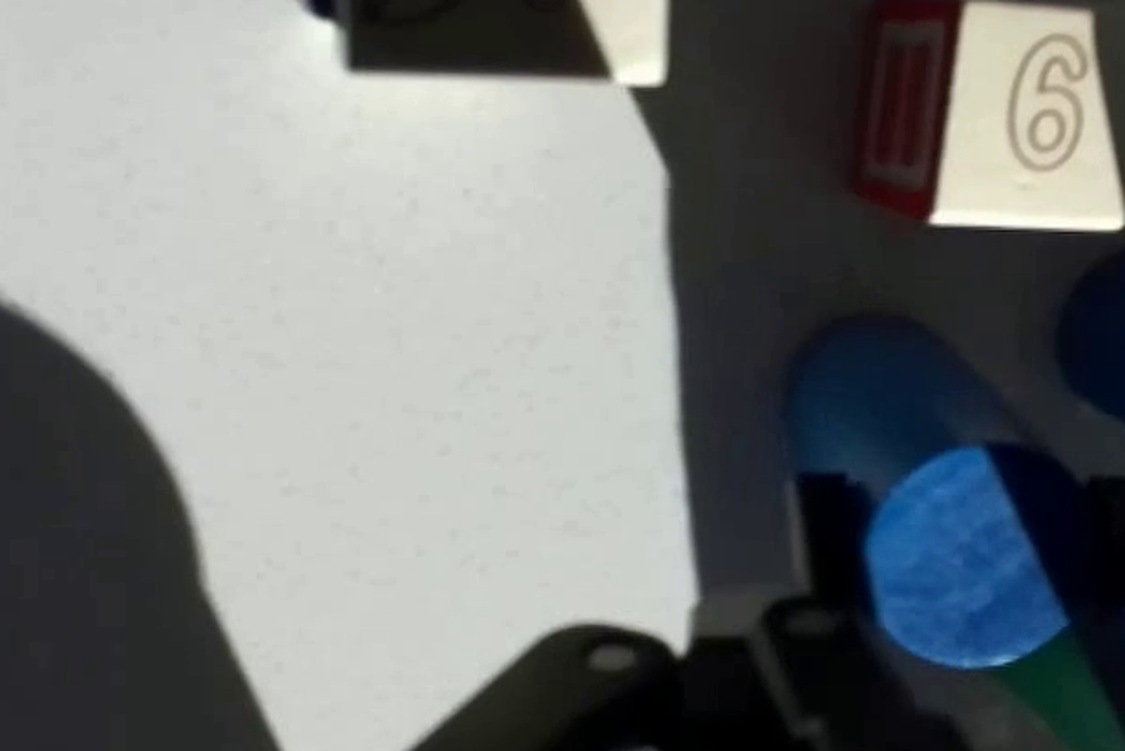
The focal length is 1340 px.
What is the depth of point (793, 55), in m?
0.20
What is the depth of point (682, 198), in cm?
19.7
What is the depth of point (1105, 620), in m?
0.16
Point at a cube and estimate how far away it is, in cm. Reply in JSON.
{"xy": [981, 110], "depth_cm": 17.5}
